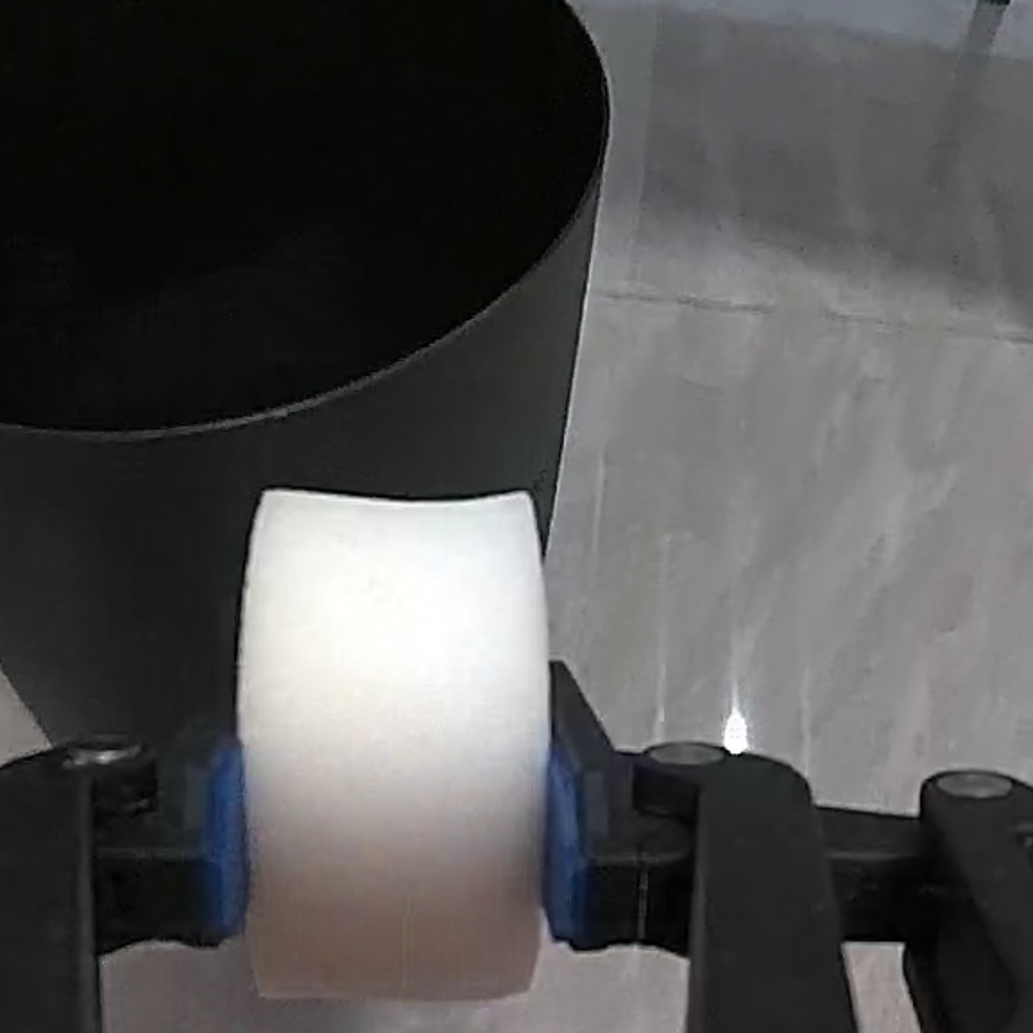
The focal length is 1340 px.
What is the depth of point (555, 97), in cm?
35.0
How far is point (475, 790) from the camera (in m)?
0.110
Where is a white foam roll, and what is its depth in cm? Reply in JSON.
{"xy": [394, 627], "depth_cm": 11.7}
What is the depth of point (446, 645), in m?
0.116
